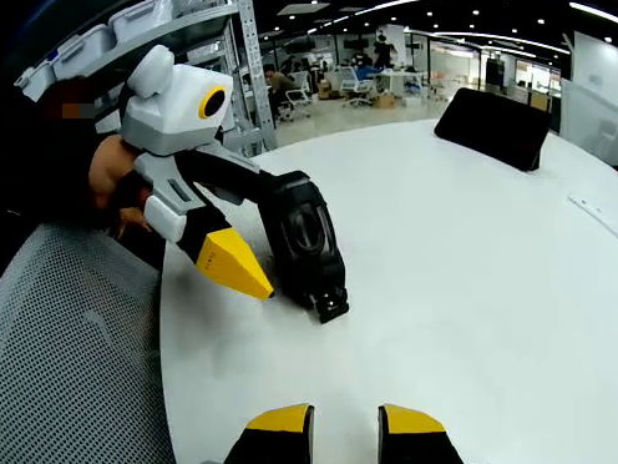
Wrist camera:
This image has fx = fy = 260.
point <343, 111> or point <157, 433> nearer camera = point <157, 433>
point <313, 80> or point <151, 384> nearer camera = point <151, 384>
point <562, 291> or point <403, 180> nearer camera = point <562, 291>
measured depth of point <228, 323> = 20.2 centimeters
true distance point <157, 433> to point <562, 291> = 37.6 centimeters
